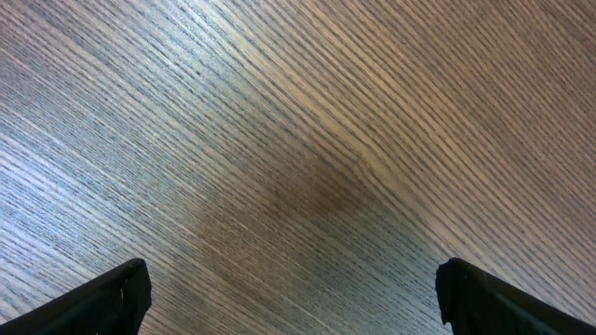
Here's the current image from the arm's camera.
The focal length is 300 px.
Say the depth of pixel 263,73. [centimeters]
about 11.6 cm

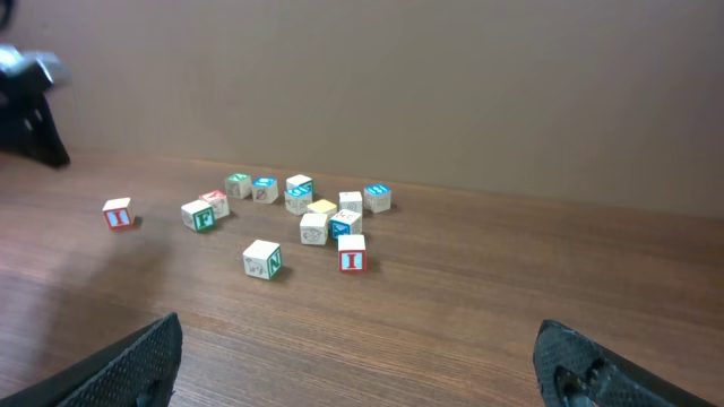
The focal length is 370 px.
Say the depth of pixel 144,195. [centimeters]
about 59.9 cm

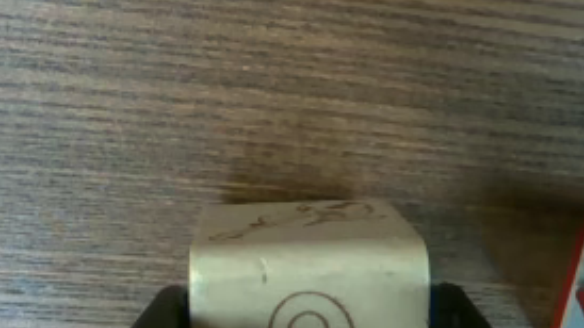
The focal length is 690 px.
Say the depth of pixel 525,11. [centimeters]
about 11.6 cm

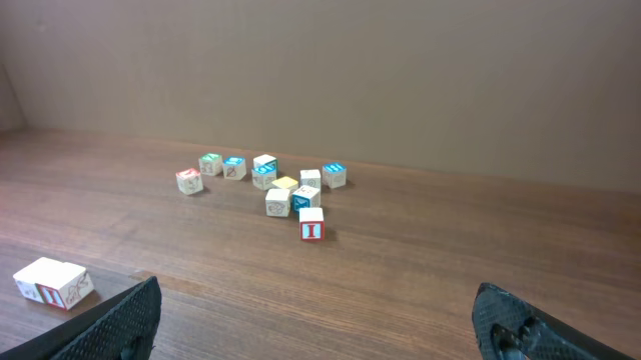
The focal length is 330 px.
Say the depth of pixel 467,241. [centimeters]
about 40.8 cm

